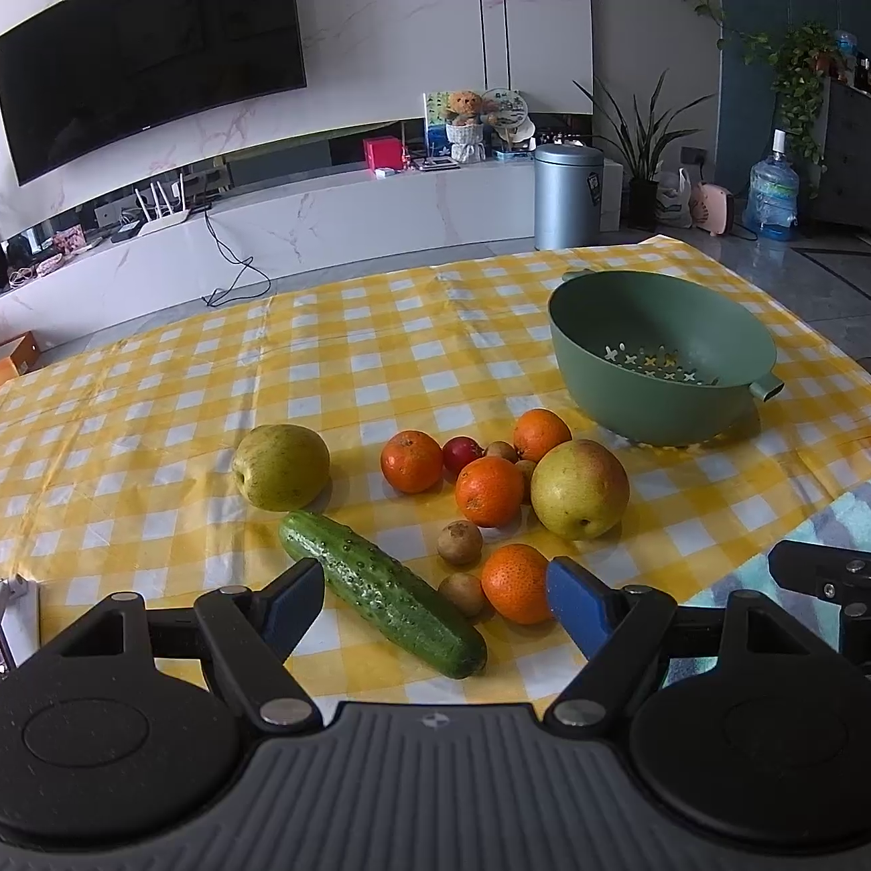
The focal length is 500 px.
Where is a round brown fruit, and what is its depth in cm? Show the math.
Position in the image: (459, 543)
Endpoints: (437, 548), (482, 537)
Size in the image = √((482 − 437)² + (548 − 537)²) = 46 px
Physical size ≈ 2.9 cm
Distance from the camera = focal length × physical size ÷ size in the image = 500 × 2.9 ÷ 46 = 31.5 cm
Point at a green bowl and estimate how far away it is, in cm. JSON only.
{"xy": [664, 361], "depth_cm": 46.5}
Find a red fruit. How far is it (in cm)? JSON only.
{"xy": [459, 451], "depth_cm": 35.9}
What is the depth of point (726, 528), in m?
0.311
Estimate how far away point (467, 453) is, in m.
0.358
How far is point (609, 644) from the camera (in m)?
0.078
